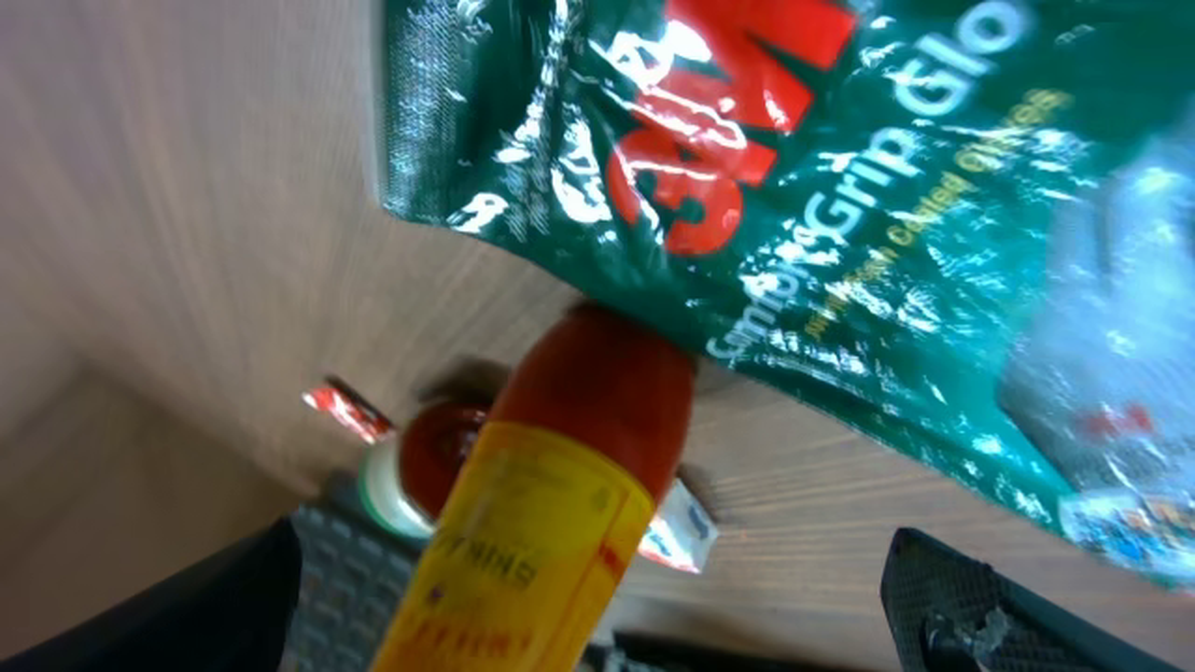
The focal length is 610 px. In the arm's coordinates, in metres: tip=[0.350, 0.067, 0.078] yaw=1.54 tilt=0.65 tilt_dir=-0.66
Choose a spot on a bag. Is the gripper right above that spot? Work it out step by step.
Bag: at (865, 185)
Going straight down, the gripper lands at: (724, 257)
Gap right in the image ~ 0.020 m
Gap up in the image ~ 0.027 m
Image right, in the arm's axes = (cos(yaw), sin(yaw)) = (cos(1.54), sin(1.54)) = (0.031, 1.000)
Image up, in the arm's axes = (-sin(yaw), cos(yaw)) = (-1.000, 0.031)
Move = gap right * image right + gap up * image up = 0.020 * (0.031, 1.000) + 0.027 * (-1.000, 0.031) = (-0.026, 0.021) m
Target = tip + move = (0.350, 0.067) + (-0.026, 0.021) = (0.324, 0.088) m
Distance to move = sqrt((-0.026)**2 + 0.021**2) = 0.033 m
Lined up (within 0.02 m)? 0.033 >= 0.02, so no
